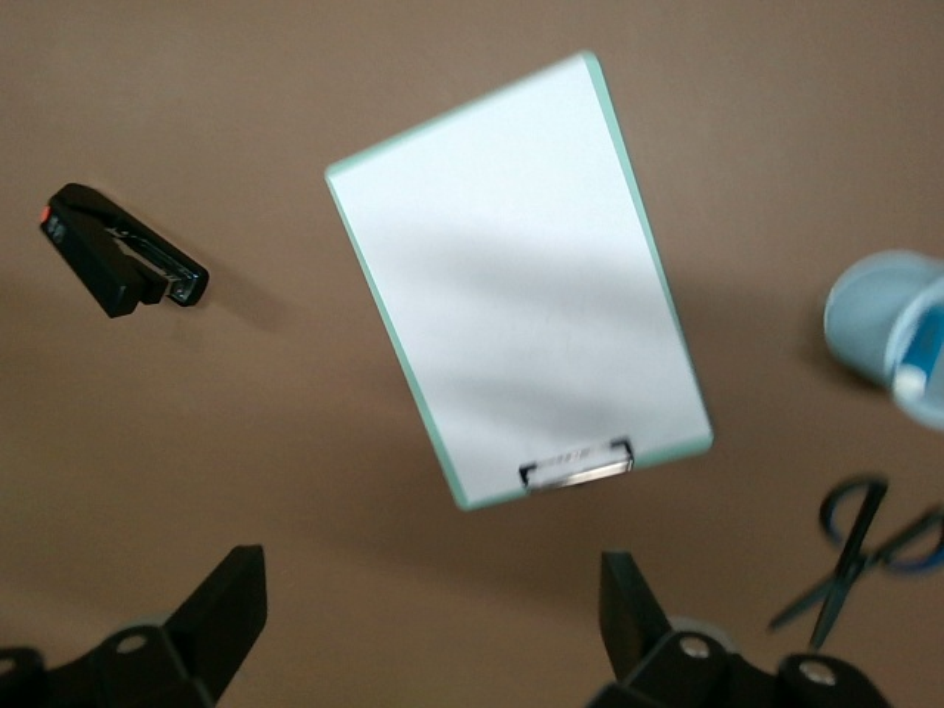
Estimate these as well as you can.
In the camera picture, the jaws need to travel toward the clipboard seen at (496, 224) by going up.
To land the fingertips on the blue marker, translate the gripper 0.251 meters right, 0.032 meters up and 0.147 meters forward.
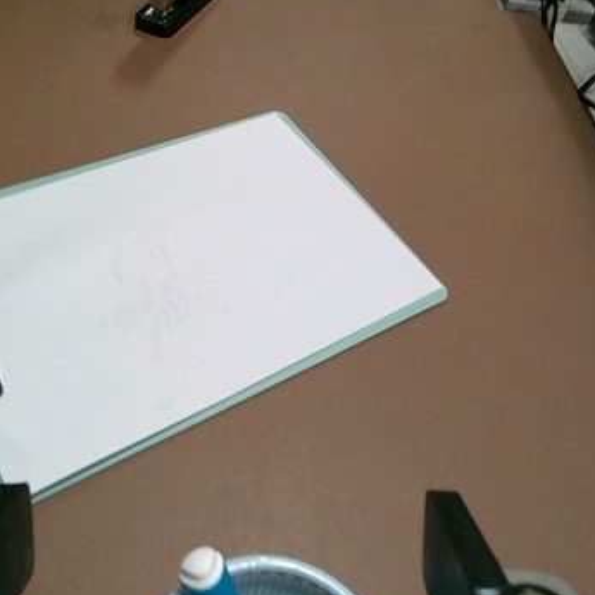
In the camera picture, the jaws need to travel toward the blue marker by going down.
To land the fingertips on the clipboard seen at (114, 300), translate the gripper 0.089 meters left, 0.006 meters up and 0.255 meters forward.
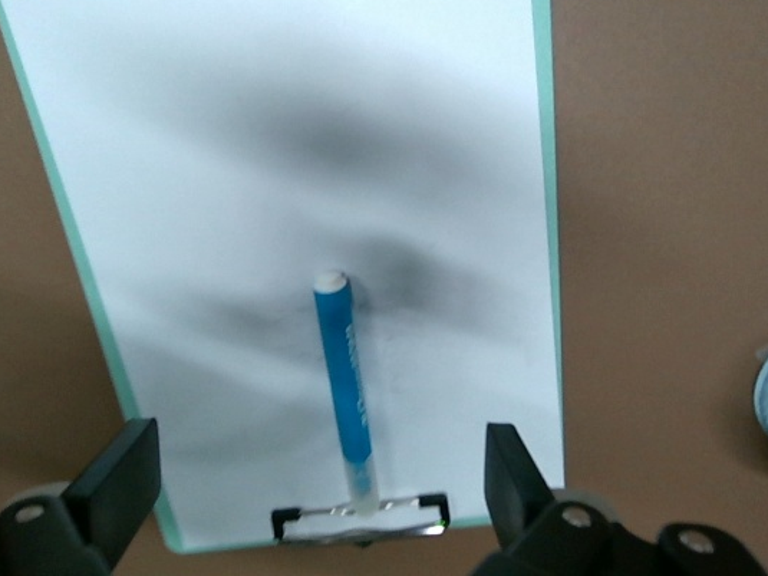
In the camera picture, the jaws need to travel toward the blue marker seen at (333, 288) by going up.
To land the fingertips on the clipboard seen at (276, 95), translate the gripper 0.025 meters left, 0.109 meters up and 0.083 meters forward.
